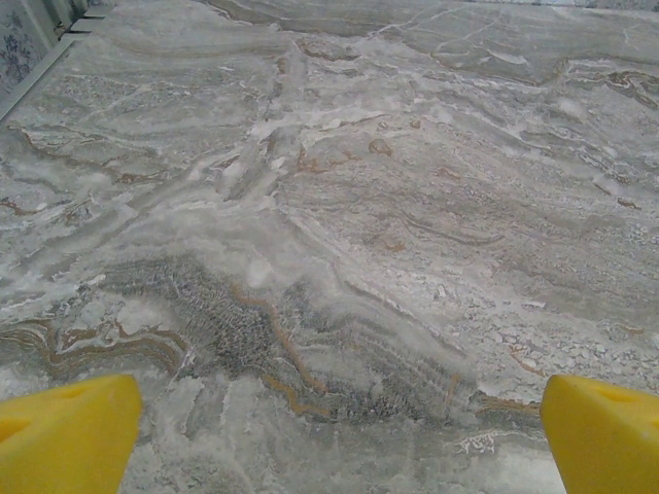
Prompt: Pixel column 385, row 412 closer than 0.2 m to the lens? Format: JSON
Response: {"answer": true}

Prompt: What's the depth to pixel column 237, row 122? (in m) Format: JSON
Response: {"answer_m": 0.255}

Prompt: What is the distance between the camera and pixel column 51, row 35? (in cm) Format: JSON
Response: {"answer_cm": 37.8}

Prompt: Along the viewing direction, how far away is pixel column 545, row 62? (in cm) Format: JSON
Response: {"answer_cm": 30.9}

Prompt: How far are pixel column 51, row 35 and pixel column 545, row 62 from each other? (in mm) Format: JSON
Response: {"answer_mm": 439}

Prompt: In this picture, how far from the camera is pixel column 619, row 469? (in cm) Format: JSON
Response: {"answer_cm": 6.9}

